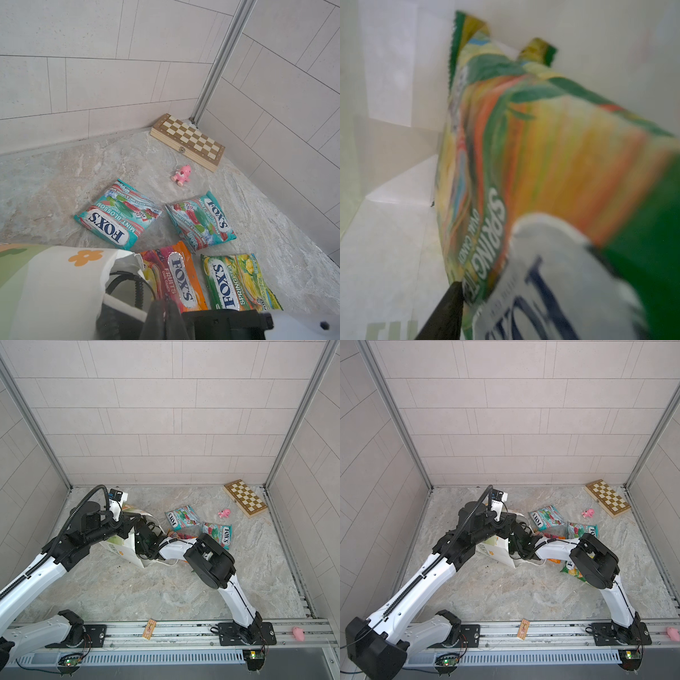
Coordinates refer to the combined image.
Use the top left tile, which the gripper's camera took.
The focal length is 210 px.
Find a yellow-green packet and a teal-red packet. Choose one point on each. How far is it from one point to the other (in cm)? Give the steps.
Yellow-green packet: at (234, 283), depth ≈ 44.6 cm
Teal-red packet: at (118, 213), depth ≈ 45.8 cm
Gap across the image ≈ 28.3 cm
Depth gap = 45.8 − 44.6 = 1.2 cm
Straight-line distance = √(gap across the image² + depth gap²) = √(28.3² + 1.2²) = 28.3 cm
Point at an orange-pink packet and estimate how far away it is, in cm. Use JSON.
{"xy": [175, 275], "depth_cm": 43.5}
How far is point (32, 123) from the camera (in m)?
0.504
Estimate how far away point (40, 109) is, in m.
0.494
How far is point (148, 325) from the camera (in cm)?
7.6
